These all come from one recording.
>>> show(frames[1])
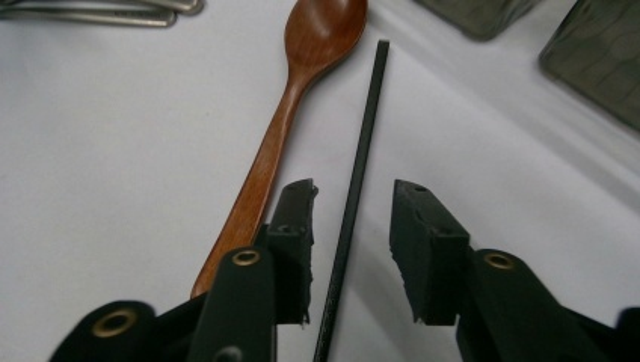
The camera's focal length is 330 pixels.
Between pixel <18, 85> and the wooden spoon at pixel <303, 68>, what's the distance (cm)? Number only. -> 17.4
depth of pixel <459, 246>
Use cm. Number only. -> 6.7
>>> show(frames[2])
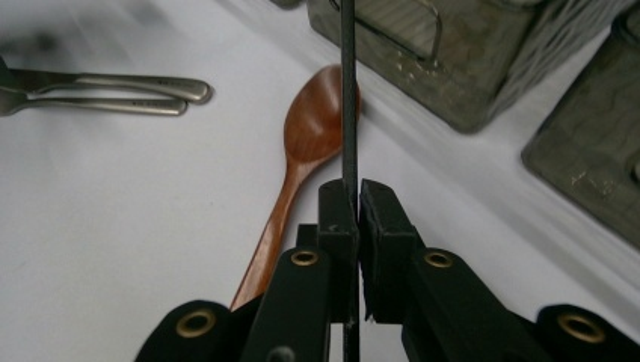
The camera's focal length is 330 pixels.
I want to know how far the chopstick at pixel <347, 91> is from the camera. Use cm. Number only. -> 11.1
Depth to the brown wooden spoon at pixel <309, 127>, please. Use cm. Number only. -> 18.1
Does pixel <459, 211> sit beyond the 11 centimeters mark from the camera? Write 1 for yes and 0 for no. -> 1
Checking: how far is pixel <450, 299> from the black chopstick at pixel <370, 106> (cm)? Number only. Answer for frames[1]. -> 11.1
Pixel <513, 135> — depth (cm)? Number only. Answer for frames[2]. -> 17.9
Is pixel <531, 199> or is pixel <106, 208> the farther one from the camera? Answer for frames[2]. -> pixel <106, 208>
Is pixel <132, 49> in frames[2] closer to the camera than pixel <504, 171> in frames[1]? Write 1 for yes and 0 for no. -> 0
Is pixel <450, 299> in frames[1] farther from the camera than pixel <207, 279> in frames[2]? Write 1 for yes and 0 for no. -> 0
